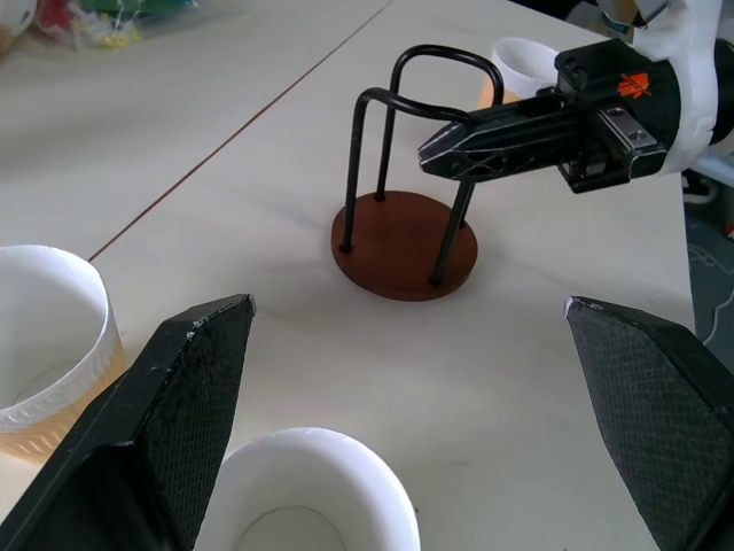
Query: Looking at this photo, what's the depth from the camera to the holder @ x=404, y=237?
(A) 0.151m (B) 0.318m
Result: (B)
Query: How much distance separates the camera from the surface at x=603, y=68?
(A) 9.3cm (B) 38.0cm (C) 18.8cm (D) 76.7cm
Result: (C)
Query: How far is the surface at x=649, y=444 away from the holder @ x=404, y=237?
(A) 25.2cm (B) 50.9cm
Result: (A)
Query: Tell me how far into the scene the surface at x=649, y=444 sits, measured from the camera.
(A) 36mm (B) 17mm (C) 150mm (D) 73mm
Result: (D)
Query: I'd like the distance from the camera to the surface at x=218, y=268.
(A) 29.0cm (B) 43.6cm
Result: (A)
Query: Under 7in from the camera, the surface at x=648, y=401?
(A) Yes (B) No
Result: (A)
